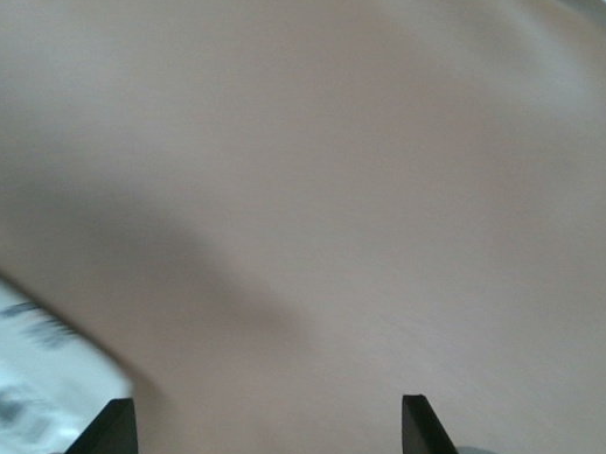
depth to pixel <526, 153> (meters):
0.31
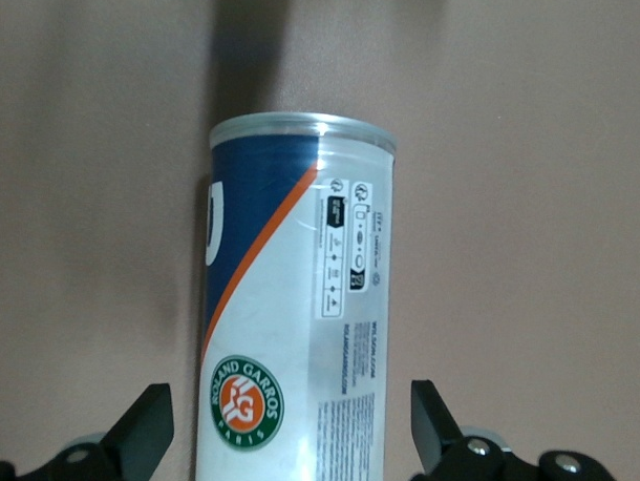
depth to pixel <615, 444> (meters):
0.24
